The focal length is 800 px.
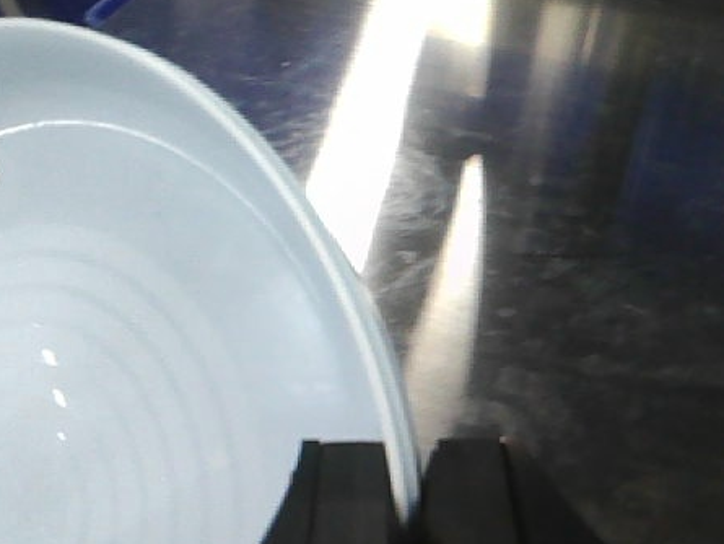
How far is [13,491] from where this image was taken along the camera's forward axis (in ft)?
0.562

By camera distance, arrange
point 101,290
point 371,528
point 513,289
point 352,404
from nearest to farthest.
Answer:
point 371,528 → point 352,404 → point 101,290 → point 513,289

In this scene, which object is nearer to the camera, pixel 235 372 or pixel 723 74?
pixel 235 372

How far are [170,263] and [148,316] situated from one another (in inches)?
0.46

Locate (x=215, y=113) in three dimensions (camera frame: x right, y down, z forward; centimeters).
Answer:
(-2.4, -2.7, 13.7)

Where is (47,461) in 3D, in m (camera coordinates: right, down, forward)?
(-0.063, 0.038, 0.169)

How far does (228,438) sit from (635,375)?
0.833 feet

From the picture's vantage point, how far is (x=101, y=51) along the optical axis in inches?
5.71

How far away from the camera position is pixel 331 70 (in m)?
0.546

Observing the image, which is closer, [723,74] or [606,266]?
[606,266]

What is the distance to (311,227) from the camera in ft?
0.410

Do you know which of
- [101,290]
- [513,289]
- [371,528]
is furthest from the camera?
[513,289]

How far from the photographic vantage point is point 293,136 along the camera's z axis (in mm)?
509

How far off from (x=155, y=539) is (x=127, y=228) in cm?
6.1

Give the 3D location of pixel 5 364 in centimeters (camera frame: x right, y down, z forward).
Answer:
(-7.3, 1.9, 17.3)

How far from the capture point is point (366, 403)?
14.4 cm

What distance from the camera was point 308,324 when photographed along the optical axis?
0.485 ft

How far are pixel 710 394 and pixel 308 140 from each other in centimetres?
27.6

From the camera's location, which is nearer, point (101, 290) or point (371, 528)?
point (371, 528)

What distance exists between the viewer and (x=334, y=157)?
48.6cm

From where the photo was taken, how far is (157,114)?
0.502 feet

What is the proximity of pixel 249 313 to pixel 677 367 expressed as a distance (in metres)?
0.267

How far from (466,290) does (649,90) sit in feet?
0.667
